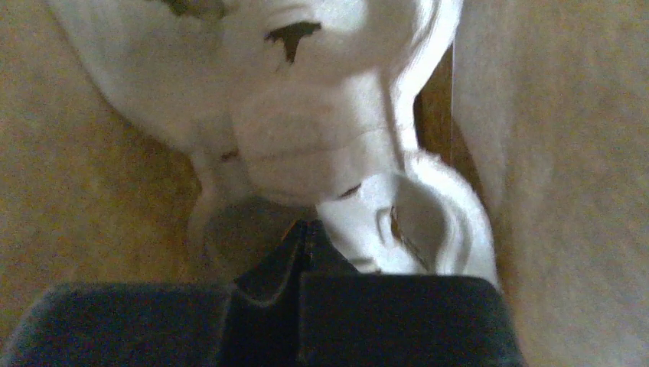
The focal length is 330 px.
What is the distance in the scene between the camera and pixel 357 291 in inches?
1.29

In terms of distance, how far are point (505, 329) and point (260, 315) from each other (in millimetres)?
29

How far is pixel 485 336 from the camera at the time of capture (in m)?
0.030

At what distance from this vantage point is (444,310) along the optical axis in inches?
1.24

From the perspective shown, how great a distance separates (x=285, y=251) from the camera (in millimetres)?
103

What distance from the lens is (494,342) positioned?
0.097 feet

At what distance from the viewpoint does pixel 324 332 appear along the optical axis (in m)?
0.030

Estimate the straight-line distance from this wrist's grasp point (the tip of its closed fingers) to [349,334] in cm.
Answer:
12.0

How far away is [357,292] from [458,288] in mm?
10

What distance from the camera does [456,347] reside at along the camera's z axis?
0.096ft

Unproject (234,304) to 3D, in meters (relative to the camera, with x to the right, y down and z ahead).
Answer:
(-0.010, 0.013, 0.036)

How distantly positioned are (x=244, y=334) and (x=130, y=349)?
14 millimetres

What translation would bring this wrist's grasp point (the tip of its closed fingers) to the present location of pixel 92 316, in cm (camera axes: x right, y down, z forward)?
(-1.4, -0.5, -11.8)

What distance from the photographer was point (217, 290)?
3.3 centimetres

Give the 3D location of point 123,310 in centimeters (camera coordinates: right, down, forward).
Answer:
(-1.9, 1.2, 3.1)

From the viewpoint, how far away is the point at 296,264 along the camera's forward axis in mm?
92

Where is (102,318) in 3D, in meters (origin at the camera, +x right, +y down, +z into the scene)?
(-0.021, 0.012, 0.031)
